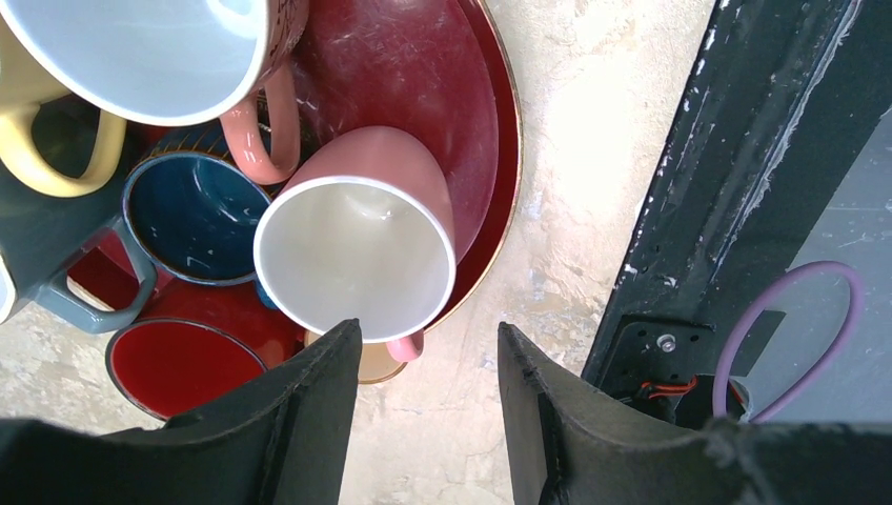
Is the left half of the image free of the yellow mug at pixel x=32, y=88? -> no
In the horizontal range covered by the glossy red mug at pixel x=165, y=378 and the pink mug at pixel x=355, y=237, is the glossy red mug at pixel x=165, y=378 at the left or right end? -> left
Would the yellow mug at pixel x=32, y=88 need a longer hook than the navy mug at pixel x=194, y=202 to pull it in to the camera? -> no
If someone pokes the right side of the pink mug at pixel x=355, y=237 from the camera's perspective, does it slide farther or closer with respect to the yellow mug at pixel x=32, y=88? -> closer
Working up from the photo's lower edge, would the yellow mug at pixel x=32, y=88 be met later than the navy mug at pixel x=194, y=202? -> yes
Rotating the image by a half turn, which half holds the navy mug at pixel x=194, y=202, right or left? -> right
